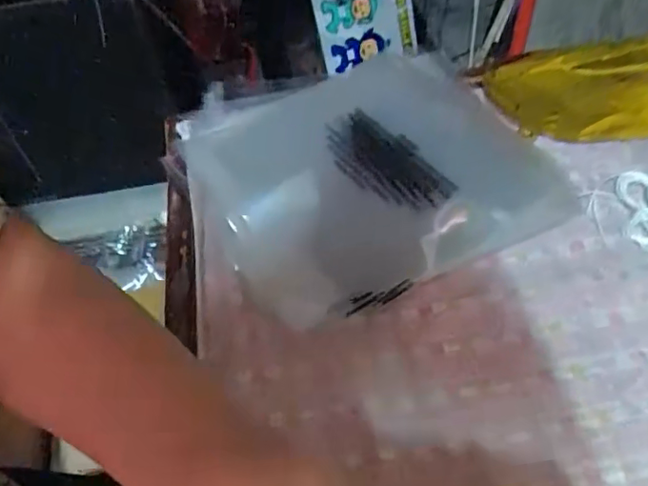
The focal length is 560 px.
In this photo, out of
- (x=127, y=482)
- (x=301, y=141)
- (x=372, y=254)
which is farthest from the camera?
(x=301, y=141)

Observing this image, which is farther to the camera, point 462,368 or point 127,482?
point 462,368

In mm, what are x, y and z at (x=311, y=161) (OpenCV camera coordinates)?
(-10, -63, 439)

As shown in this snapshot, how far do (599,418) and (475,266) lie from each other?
117 millimetres

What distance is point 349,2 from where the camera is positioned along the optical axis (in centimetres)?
105.8

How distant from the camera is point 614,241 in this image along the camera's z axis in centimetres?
38.7

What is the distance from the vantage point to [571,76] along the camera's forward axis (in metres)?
0.50

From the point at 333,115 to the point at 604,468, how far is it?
313mm

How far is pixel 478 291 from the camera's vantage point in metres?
0.37

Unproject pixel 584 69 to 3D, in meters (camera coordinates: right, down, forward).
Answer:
(0.233, -0.156, 0.504)

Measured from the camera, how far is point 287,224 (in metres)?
0.41

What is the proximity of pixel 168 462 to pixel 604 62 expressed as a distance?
1.608 ft

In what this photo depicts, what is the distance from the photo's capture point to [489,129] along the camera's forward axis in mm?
444

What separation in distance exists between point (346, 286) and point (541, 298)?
126 millimetres

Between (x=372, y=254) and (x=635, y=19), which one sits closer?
(x=372, y=254)

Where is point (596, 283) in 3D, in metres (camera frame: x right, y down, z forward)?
(0.178, 0.026, 0.367)

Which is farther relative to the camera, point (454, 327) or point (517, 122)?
point (517, 122)

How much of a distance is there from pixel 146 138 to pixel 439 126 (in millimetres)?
589

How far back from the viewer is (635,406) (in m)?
0.32

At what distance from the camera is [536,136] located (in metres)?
0.45

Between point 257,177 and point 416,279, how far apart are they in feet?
0.50

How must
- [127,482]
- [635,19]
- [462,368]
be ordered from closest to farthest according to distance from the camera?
[127,482] → [462,368] → [635,19]

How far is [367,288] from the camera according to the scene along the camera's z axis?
0.36m
